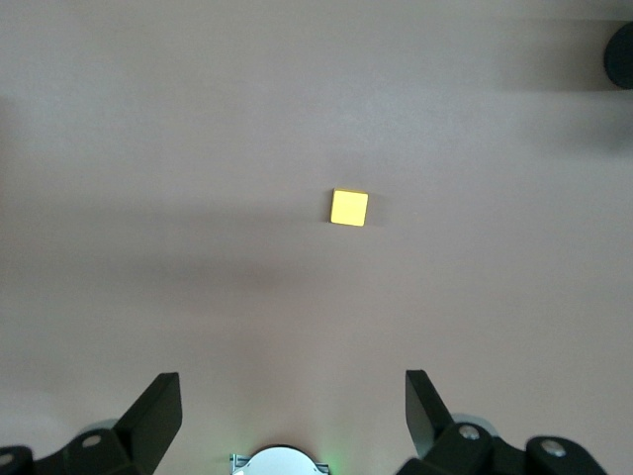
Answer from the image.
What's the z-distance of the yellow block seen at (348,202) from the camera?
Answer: ~22.4 inches
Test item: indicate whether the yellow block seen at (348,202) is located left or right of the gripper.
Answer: Right
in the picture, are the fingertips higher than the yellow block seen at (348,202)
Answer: No
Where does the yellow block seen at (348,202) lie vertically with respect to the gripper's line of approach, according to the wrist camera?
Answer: Up 2.6 inches
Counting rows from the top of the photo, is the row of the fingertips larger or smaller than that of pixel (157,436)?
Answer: Smaller
